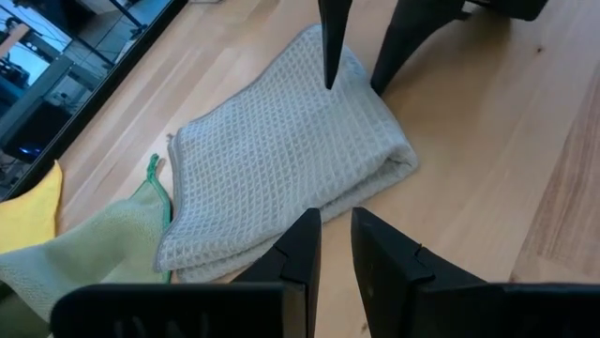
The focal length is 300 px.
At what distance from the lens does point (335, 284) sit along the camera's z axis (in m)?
0.179

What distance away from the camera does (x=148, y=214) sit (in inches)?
10.72

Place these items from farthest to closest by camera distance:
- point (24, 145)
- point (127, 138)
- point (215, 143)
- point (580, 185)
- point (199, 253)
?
1. point (24, 145)
2. point (127, 138)
3. point (215, 143)
4. point (199, 253)
5. point (580, 185)

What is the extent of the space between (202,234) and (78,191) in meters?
0.282

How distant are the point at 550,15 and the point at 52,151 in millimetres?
655

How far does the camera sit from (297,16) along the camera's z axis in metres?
0.357

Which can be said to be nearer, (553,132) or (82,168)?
(553,132)

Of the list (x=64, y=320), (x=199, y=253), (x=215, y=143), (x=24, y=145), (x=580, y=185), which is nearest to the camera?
(x=64, y=320)

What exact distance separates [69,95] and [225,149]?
3.150 meters

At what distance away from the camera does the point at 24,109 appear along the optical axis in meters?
2.342

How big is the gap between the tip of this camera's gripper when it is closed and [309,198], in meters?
0.106

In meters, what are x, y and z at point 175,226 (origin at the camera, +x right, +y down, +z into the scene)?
(-0.108, 0.046, 0.257)

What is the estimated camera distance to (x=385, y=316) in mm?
64

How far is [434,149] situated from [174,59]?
430 mm

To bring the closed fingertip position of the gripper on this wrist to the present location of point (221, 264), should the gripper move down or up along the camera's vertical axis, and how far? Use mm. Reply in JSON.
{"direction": "down", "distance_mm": 50}

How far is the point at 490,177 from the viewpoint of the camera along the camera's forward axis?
16.7 centimetres

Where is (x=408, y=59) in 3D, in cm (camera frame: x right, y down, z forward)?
(8.4, -8.9, 24.0)

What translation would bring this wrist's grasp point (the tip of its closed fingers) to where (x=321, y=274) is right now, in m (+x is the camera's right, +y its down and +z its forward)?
(0.001, 0.044, 0.076)

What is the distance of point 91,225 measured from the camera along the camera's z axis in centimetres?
27.7

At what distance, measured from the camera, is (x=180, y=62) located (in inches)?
17.92

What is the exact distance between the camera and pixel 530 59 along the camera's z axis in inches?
7.53

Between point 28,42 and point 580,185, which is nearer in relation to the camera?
point 580,185

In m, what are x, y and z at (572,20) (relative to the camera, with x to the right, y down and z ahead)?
(0.171, -0.096, 0.191)

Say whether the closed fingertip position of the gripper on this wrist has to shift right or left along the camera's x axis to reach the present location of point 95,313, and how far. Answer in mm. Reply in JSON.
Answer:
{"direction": "left", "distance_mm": 34}

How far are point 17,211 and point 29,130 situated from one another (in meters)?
2.461

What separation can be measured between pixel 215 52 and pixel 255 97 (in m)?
0.151

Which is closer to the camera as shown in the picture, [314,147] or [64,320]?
[64,320]
